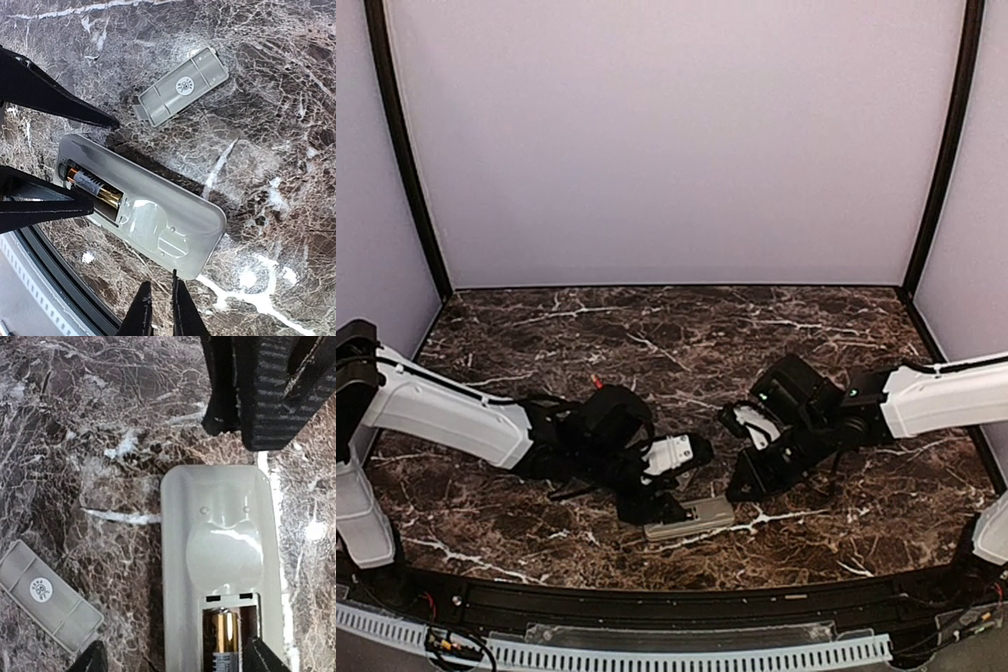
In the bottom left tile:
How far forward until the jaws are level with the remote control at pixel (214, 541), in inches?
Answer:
Roughly 1.2 in.
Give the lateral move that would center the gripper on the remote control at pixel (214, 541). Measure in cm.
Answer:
1.4 cm right to line up with the remote control at pixel (214, 541).
